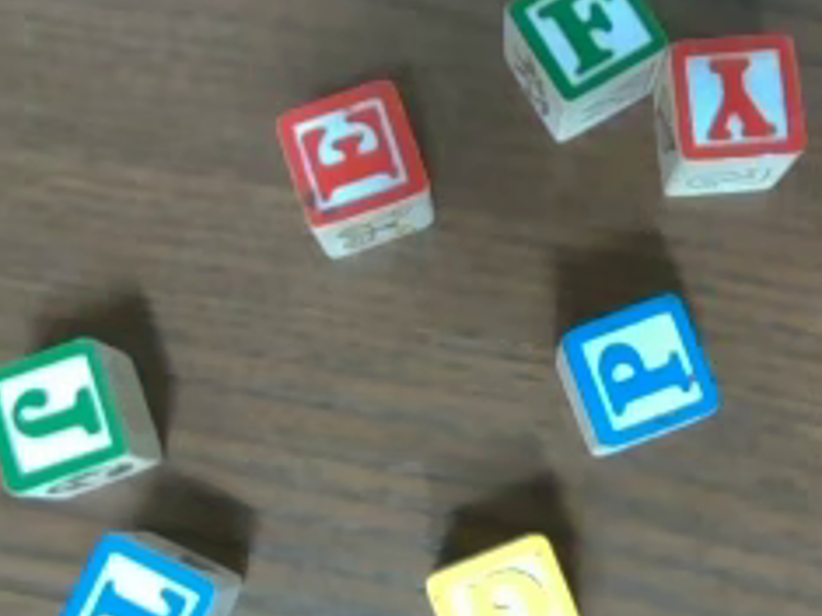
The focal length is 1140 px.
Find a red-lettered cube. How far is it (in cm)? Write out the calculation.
Pixel: (344, 134)
Edge pixels: (332, 99), (383, 244)
Span in the image = sqrt((383 - 332)**2 + (244 - 99)**2) = 154 px
Actual span ~ 3.7 cm
Distance from the camera = focal length * actual span / span in the image = 1140 * 3.7 / 154 = 27.4 cm
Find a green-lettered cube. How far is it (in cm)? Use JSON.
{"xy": [64, 397], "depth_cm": 26.6}
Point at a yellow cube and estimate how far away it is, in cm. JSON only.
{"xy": [498, 593], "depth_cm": 26.2}
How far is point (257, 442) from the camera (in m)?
0.30
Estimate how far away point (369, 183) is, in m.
0.27
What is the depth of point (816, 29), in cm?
30.5
